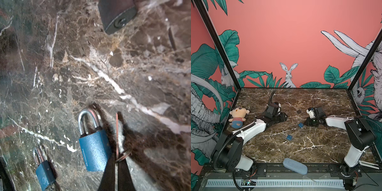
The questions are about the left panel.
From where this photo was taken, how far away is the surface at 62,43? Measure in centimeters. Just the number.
16.6
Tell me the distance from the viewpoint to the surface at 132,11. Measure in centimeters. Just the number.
8.5
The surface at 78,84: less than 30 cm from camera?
Yep
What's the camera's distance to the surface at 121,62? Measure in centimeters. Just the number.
10.1
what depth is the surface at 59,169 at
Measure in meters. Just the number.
0.183
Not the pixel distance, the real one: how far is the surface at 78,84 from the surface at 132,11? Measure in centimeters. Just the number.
9.3
